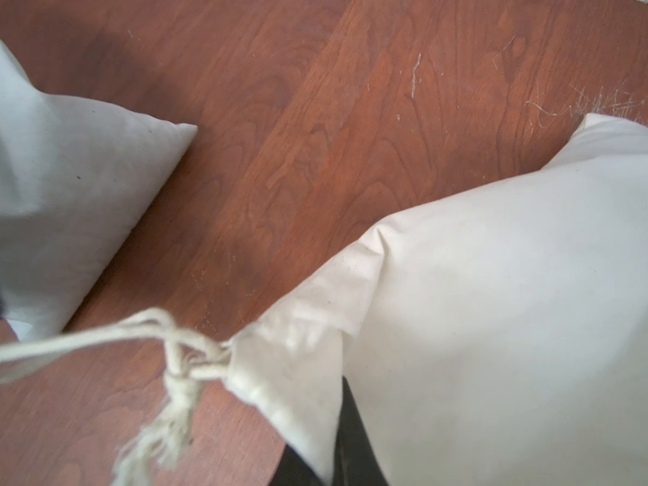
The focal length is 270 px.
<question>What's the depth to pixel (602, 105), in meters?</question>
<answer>0.239 m or so.</answer>
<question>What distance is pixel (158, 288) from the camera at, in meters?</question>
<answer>0.218 m from the camera.</answer>
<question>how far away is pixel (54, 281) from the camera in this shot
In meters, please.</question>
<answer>It's roughly 0.190 m from the lens.</answer>
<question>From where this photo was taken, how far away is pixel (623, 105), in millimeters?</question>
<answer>That's 238 mm.</answer>
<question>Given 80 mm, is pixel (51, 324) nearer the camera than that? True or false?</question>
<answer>False.</answer>
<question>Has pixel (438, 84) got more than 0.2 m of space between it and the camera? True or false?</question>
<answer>True.</answer>
